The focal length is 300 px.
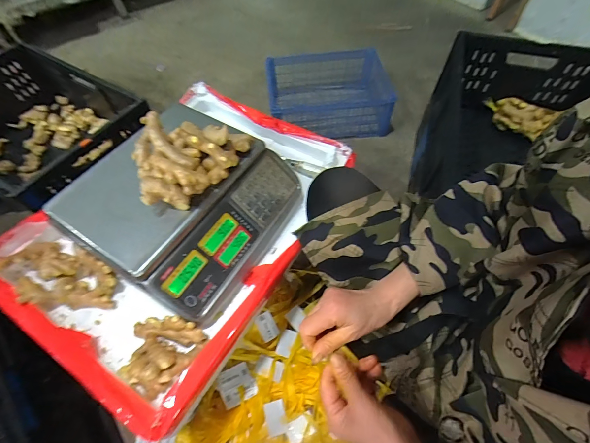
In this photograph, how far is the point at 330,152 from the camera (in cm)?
64.8

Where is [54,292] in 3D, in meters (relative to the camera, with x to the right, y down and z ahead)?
(-0.401, 0.118, 0.500)

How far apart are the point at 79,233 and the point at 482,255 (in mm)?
571

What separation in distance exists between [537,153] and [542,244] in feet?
0.308

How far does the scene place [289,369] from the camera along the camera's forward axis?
643 mm

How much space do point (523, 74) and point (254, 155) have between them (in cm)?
79.0

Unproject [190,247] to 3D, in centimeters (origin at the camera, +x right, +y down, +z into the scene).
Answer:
(-16.7, 4.1, 47.7)

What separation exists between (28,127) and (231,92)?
2.389ft

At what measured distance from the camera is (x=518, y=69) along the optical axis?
2.623ft

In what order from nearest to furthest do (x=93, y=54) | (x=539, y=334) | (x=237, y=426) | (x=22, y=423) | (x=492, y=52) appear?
1. (x=539, y=334)
2. (x=22, y=423)
3. (x=237, y=426)
4. (x=492, y=52)
5. (x=93, y=54)

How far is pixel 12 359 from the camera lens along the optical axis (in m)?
0.488

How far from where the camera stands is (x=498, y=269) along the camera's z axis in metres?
0.289

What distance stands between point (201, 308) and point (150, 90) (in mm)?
1031

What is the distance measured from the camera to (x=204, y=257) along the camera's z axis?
0.488 meters

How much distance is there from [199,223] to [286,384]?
39.2cm

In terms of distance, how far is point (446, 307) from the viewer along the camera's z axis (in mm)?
396

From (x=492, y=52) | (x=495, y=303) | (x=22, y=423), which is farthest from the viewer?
(x=492, y=52)

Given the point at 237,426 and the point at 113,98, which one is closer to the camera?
the point at 237,426

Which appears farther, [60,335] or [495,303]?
[60,335]

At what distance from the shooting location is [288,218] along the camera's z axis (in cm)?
58.9

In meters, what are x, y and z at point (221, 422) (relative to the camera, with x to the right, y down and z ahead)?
(-0.144, 0.391, 0.584)

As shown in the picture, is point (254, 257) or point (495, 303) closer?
point (495, 303)

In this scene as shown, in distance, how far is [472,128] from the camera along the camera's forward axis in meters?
0.867
